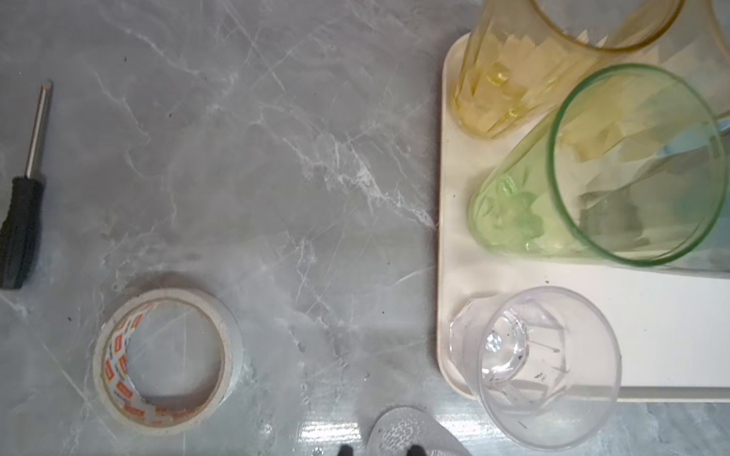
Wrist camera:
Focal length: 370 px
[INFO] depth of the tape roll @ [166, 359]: 10.7 in
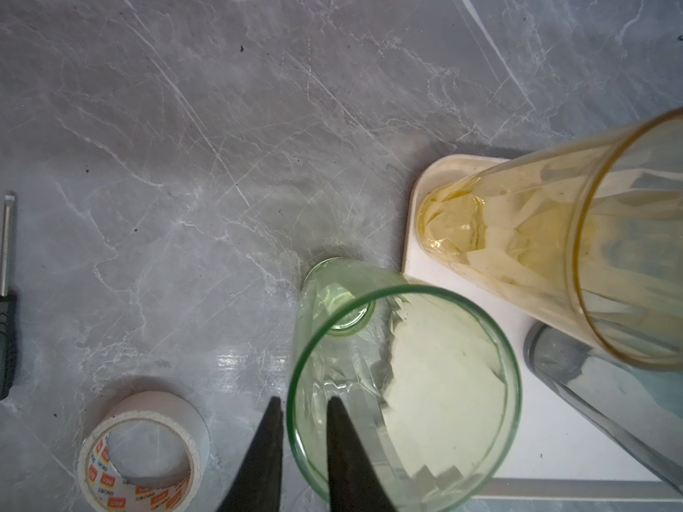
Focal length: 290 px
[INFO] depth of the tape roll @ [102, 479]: 8.2 in
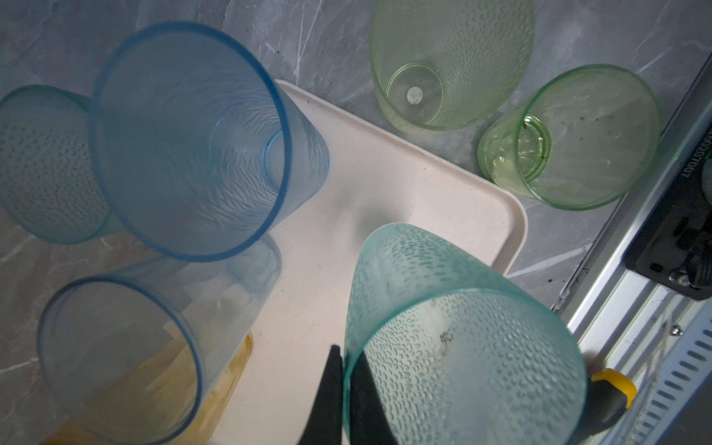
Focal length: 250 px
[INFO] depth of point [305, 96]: 8.5 in
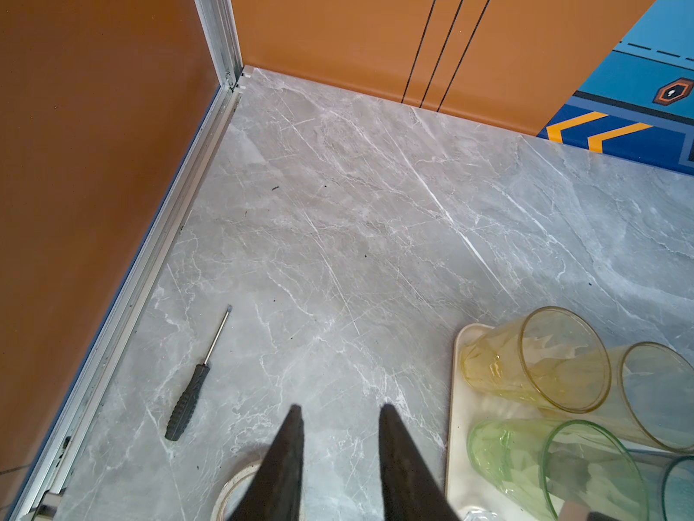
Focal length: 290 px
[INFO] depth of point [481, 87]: 20.5 in
